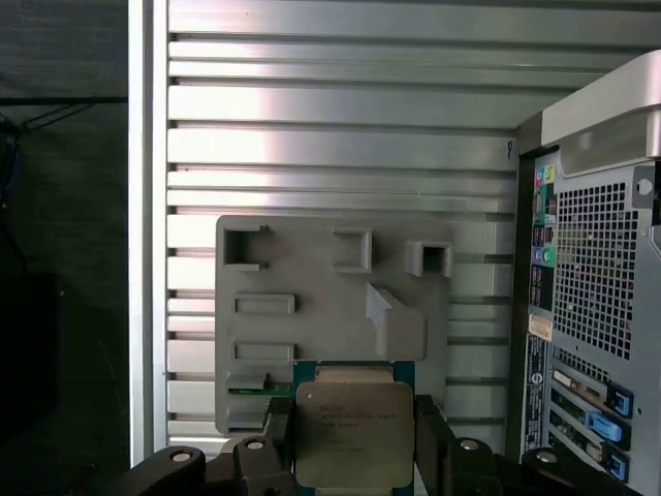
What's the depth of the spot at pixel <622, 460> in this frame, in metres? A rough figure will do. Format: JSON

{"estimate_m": 0.25}

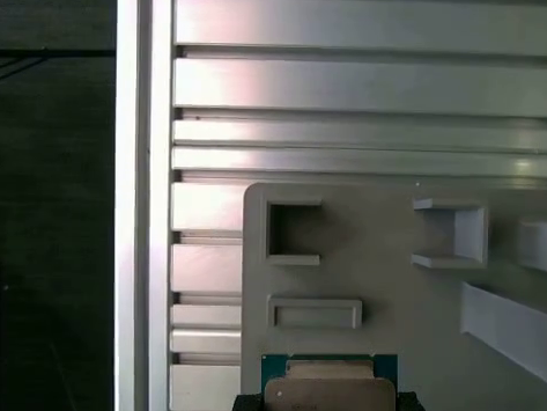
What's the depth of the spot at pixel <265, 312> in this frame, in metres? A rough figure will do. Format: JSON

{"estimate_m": 0.29}

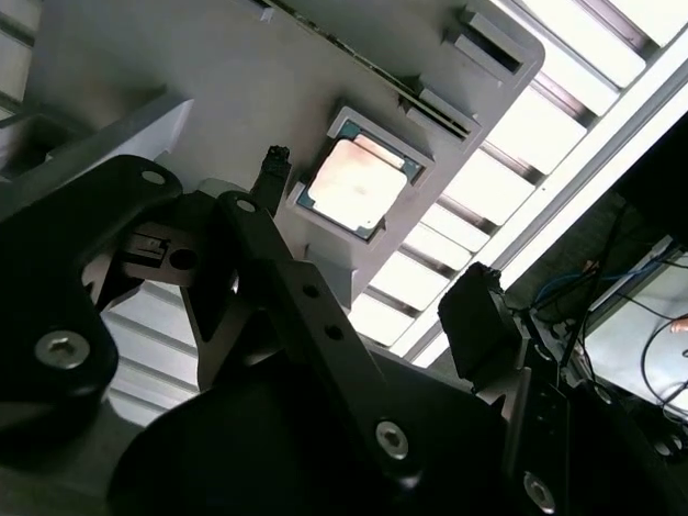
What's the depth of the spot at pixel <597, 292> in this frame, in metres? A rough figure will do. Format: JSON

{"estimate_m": 1.07}

